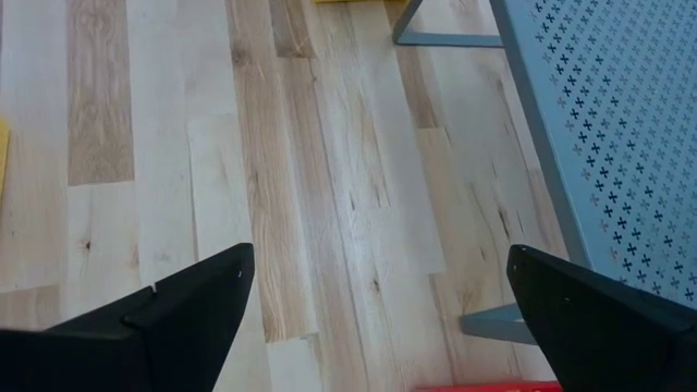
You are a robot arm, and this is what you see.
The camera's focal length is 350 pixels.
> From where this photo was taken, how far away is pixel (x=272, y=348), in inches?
Around 11.1 inches.
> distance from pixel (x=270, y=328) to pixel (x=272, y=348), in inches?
Somewhere around 0.6 inches.
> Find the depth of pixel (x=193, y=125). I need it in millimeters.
Estimated at 311 millimeters.
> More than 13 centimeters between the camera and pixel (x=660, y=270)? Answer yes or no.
Yes.
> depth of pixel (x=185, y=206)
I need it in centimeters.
Its depth is about 29.3 centimeters.
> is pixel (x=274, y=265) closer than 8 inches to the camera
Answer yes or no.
No.
